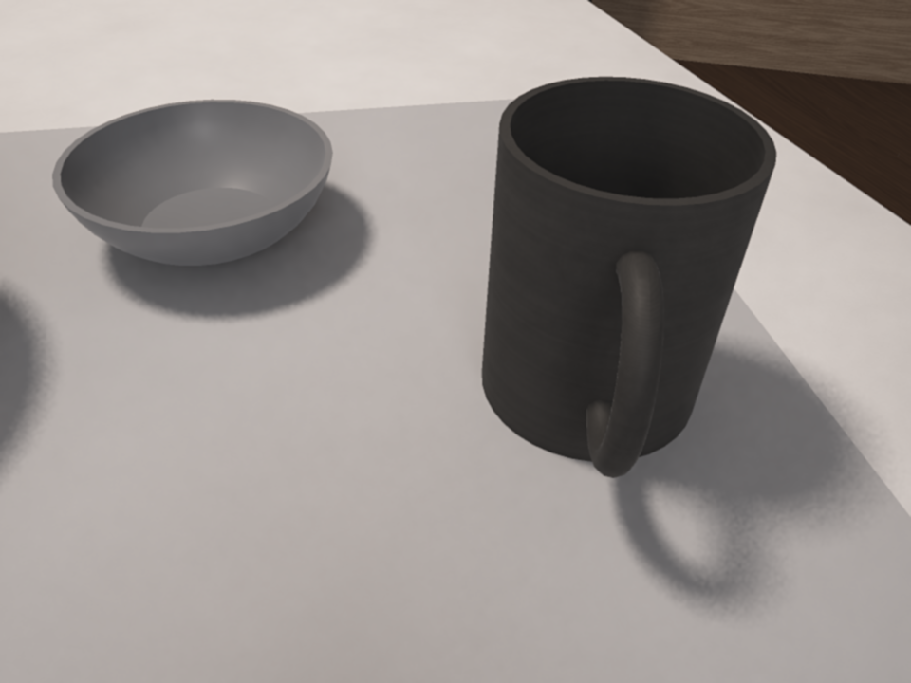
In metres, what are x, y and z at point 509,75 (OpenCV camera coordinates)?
(0.033, -0.164, 0.481)

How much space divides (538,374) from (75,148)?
223 mm

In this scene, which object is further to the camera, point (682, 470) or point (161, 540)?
point (682, 470)

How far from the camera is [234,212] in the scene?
13.72 inches

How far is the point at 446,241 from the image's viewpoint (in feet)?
1.126

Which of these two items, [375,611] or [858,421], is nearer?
[375,611]

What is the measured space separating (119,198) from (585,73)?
290mm

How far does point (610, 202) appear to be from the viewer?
0.190 m

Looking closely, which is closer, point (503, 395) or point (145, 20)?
point (503, 395)

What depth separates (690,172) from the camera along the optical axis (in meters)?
0.250

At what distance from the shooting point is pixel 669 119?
245 millimetres

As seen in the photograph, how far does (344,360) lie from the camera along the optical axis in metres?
0.284

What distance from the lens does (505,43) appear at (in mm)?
520

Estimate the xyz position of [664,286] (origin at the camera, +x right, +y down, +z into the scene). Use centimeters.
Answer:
(5.5, -1.5, 20.5)

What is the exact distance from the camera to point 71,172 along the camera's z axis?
31.9 centimetres

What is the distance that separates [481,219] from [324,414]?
135 millimetres

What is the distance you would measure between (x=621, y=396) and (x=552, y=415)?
60mm
